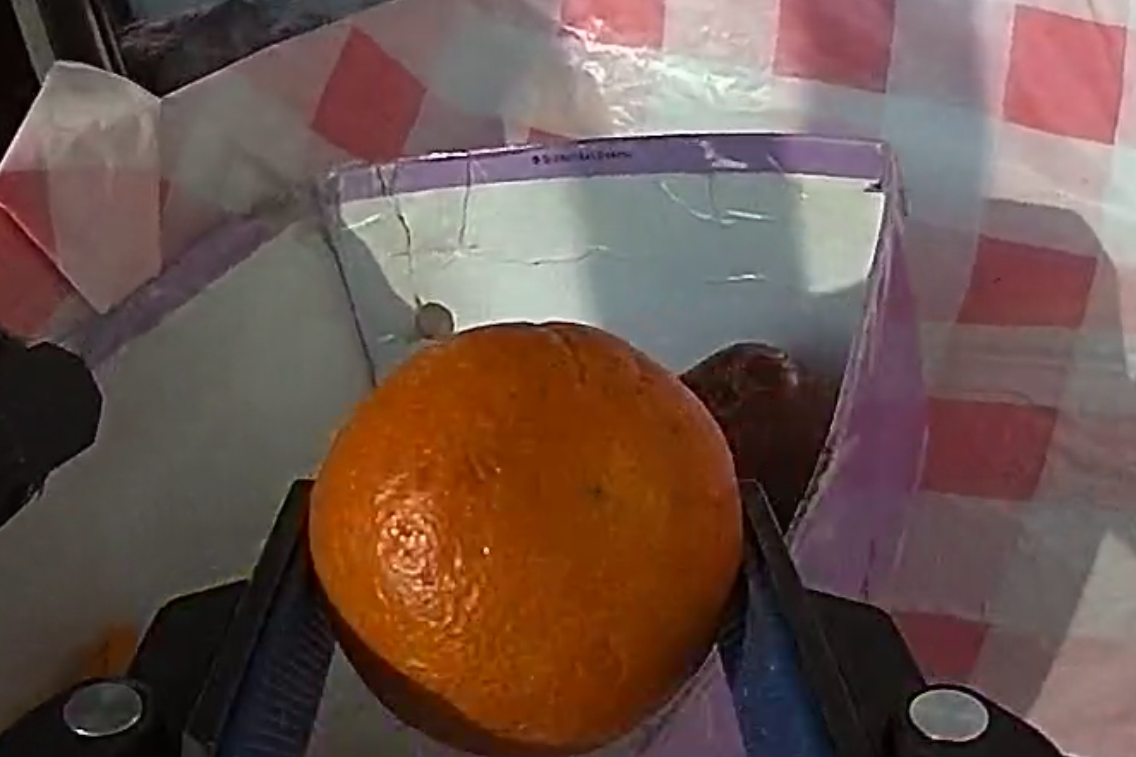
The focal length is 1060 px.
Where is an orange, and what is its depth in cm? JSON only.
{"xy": [524, 517], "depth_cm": 9.6}
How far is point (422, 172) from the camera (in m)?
0.411
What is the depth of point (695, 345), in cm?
38.4
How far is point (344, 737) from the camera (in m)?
0.297
